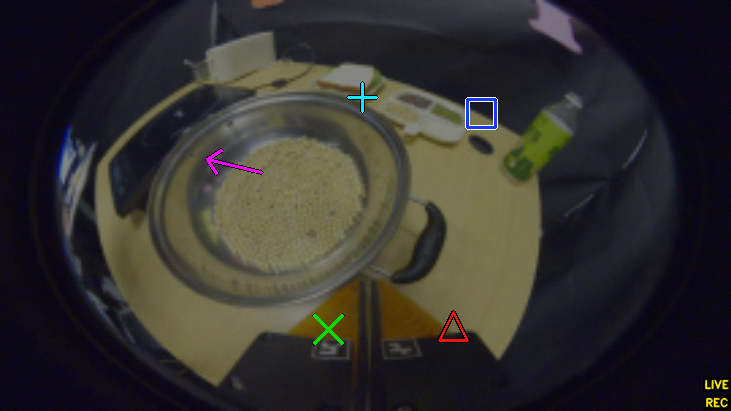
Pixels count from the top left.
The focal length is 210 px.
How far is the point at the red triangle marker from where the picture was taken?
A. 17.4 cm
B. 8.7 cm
A
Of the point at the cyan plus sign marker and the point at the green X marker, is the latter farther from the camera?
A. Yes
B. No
B
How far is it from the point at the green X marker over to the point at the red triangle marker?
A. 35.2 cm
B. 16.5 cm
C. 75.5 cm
B
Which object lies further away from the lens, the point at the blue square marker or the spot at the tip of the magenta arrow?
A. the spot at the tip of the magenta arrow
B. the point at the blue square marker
B
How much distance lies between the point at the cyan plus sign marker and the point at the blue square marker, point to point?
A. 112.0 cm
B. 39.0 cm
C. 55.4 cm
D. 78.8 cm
B
